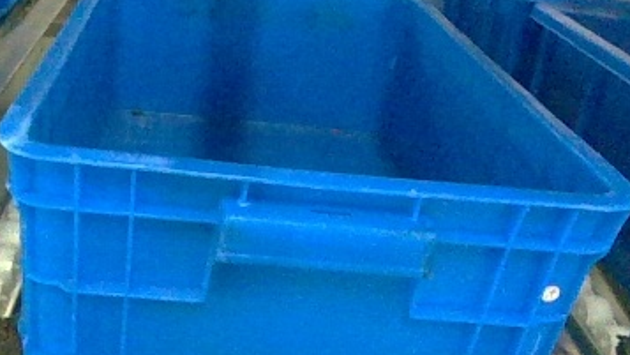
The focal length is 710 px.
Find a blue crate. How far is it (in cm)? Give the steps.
Position in the image: (292, 200)
Opposite edges: (10, 180), (625, 217)
Apparent span = √((625 − 10)² + (217 − 180)²) = 616 px
Actual span ≈ 29.7 cm
Depth = focal length × actual span / apparent span = 710 × 29.7 / 616 = 34.2 cm
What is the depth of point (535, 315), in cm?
36.7
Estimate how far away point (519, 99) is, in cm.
47.2
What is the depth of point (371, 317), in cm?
37.7
